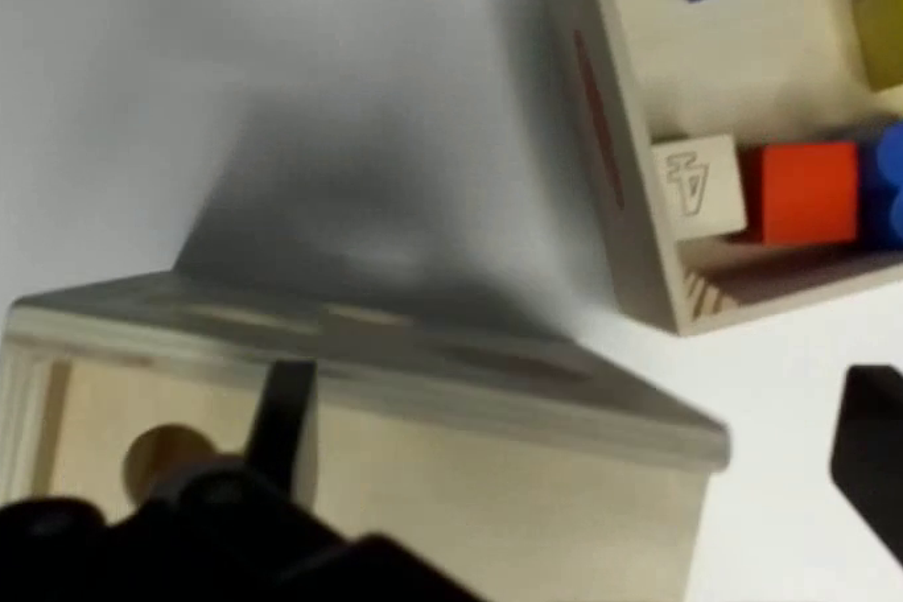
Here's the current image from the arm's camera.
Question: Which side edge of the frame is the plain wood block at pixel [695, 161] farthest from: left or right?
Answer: Left.

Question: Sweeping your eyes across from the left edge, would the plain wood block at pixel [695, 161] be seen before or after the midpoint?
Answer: After.

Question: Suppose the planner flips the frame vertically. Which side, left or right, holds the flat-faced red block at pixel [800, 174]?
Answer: Right.

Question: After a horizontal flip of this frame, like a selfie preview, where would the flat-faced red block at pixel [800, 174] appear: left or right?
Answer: Left.

